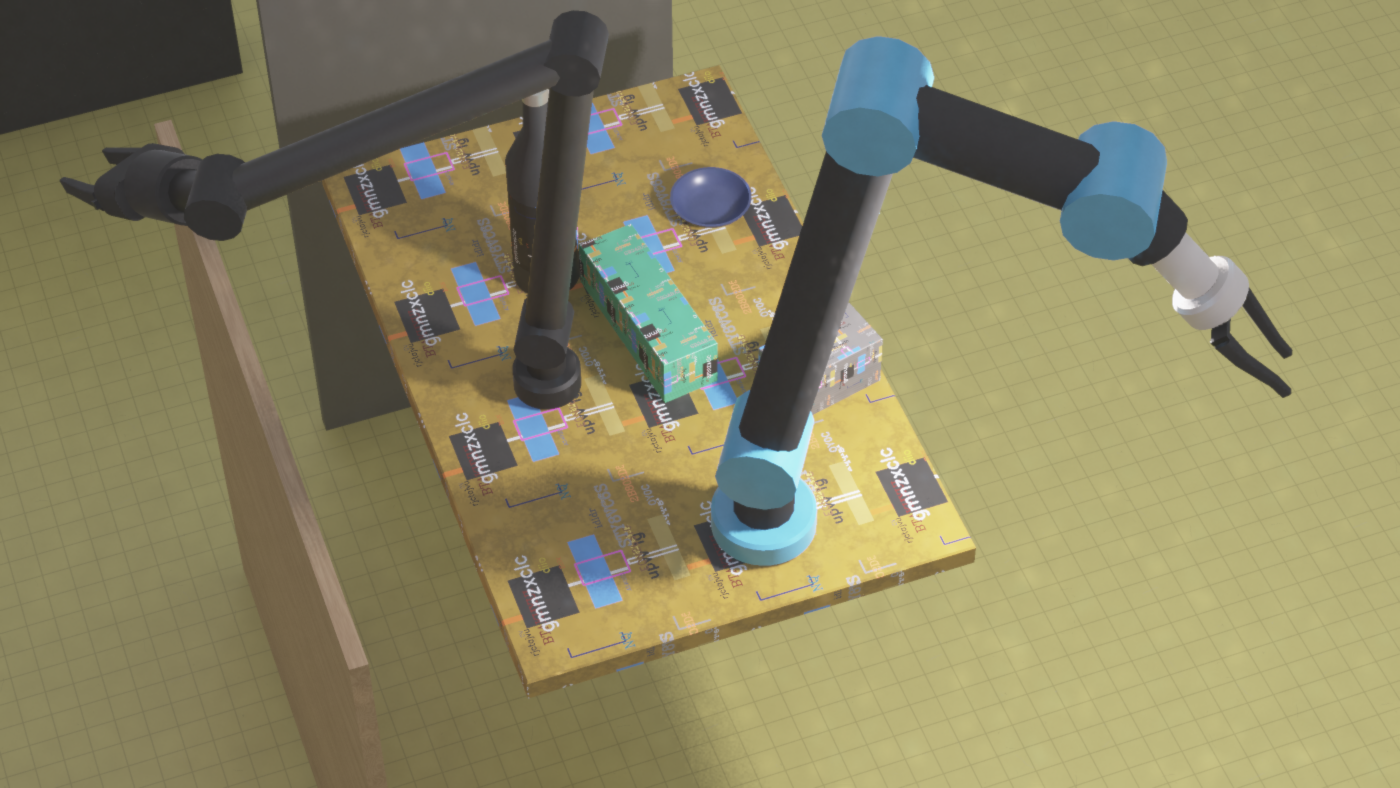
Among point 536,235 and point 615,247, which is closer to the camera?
point 536,235

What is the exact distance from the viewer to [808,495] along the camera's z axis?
3305 millimetres

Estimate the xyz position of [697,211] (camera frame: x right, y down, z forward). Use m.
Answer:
(-0.003, -0.213, 3.614)

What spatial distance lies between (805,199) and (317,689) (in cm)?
140.5

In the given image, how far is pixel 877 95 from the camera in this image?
2756 mm

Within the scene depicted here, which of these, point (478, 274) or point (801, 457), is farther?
point (478, 274)

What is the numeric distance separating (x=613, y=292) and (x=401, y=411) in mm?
978

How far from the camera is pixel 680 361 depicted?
339.3cm

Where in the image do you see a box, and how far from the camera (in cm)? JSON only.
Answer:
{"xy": [648, 313], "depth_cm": 343.1}

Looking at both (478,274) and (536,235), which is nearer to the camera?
(536,235)

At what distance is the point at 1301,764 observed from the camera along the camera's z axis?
13.051 feet

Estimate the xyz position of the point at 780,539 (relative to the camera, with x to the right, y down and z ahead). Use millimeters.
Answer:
(85, 154, 3267)

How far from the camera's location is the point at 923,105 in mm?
2779

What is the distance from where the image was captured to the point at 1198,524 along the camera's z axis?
13.868 ft

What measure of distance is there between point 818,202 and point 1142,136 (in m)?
0.307

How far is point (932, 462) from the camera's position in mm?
4299

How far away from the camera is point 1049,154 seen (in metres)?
2.788

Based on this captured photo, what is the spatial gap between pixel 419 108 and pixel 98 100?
1847 millimetres
